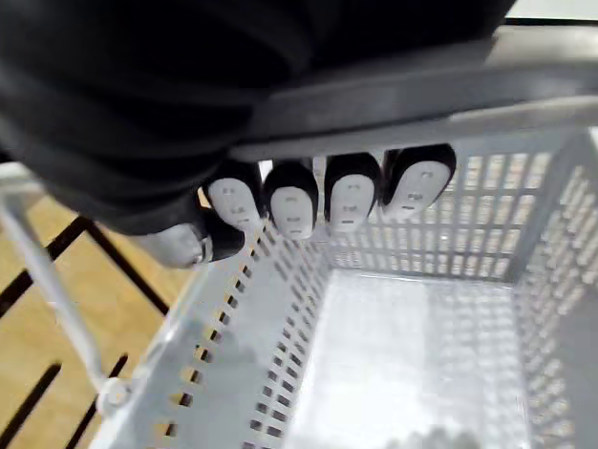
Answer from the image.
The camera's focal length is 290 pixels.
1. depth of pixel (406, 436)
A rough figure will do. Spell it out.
two hundred sixty-one millimetres
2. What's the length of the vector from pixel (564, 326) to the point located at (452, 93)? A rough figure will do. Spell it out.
two hundred twenty-five millimetres
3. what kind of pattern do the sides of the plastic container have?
a grid of small holes
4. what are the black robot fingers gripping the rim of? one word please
basket
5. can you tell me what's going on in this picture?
a black robotic hand with pale fingertip pads is holding the rim of a grey plastic basket with holes in its sides.
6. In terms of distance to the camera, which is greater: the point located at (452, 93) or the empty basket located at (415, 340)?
the empty basket
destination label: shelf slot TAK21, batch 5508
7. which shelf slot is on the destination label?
slot TAK21
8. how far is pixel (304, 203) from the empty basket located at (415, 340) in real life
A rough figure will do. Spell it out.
two hundred eighty-four millimetres
